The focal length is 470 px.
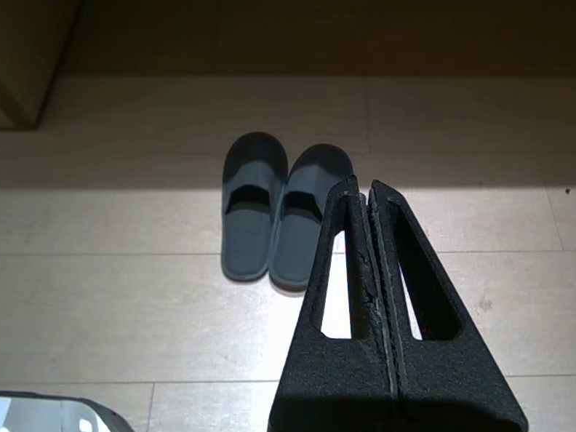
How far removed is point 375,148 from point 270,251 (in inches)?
10.85

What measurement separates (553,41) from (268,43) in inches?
24.06

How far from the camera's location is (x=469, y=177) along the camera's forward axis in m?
0.814

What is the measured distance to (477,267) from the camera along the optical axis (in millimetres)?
736

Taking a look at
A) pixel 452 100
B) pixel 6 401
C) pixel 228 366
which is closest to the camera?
pixel 6 401

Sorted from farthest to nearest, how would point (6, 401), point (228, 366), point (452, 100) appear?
point (452, 100), point (228, 366), point (6, 401)

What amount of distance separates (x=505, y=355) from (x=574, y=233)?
0.837 feet

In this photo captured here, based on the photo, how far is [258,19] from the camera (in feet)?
3.356

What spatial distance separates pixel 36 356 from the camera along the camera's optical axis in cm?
70.9

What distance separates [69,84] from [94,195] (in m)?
0.271

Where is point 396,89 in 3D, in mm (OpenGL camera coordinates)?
(215, 252, -915)

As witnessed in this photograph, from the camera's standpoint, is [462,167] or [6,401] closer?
[6,401]

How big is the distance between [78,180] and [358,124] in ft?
1.675

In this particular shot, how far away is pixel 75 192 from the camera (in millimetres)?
840

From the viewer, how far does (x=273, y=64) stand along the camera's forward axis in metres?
0.960

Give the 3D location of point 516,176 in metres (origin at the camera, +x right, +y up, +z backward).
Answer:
(0.411, 0.071, -0.809)

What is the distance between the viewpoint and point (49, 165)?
86.8 centimetres

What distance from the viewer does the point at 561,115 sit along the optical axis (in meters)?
0.866

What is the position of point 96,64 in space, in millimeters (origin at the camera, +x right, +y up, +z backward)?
(-384, 306, -979)

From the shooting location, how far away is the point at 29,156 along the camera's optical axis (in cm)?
88.1

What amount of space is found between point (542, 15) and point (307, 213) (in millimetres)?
728

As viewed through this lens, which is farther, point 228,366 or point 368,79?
point 368,79
